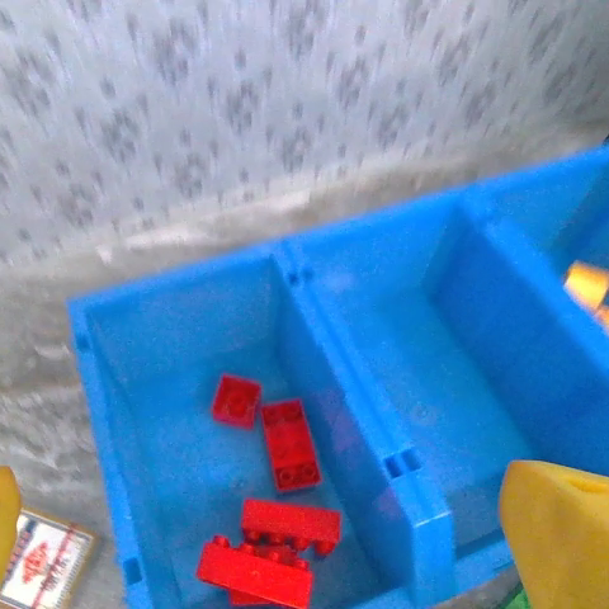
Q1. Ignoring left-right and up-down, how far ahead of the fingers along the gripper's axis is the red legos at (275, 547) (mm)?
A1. 134 mm

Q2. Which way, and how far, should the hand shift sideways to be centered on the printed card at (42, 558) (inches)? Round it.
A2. left 5 in

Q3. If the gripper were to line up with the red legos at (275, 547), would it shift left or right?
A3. right

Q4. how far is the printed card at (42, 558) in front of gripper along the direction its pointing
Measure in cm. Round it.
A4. 15 cm

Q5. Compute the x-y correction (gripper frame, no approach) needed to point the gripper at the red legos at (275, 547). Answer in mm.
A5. right 13 mm / down 184 mm

